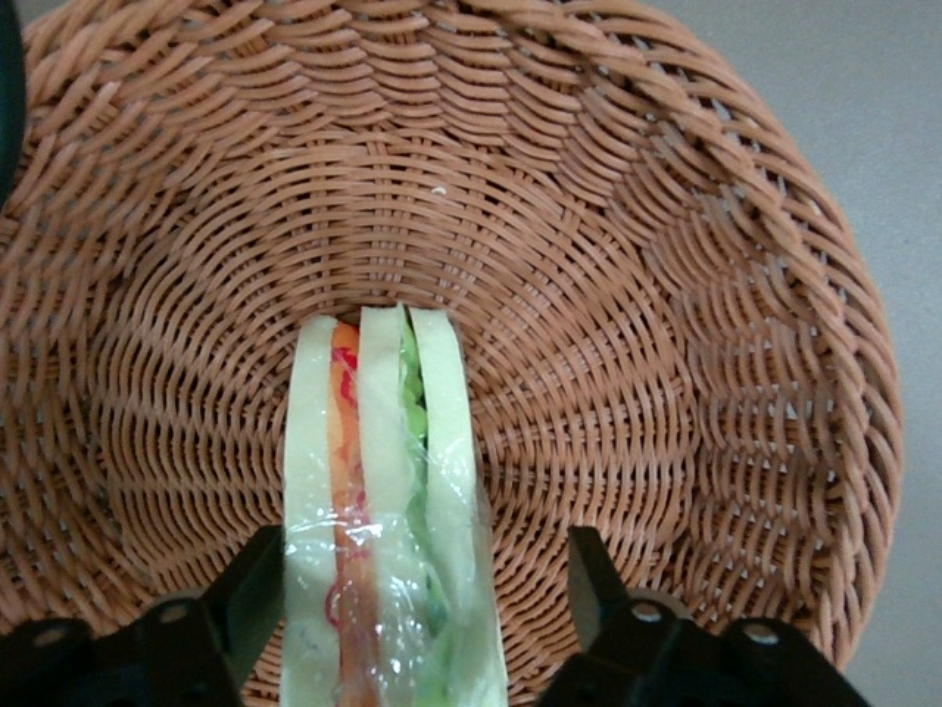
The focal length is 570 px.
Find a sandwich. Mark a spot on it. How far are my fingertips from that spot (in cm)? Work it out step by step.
Where the fingertips would meet: at (432, 544), depth ≈ 16.3 cm
Sandwich: at (386, 503), depth ≈ 14.1 cm
Ahead = object depth - fingertip depth = 14.1 - 16.3 = -2.2 cm
Right of the fingertips ≈ -1.0 cm
Down from the fingertips ≈ -1.7 cm
Distance = √(ahead² + right² + down²) = √((-2.2)² + (-1.0)² + (-1.7)²) = 3.0 cm
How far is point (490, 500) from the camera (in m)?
0.200
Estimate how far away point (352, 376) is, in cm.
15.9
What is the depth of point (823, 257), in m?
0.141
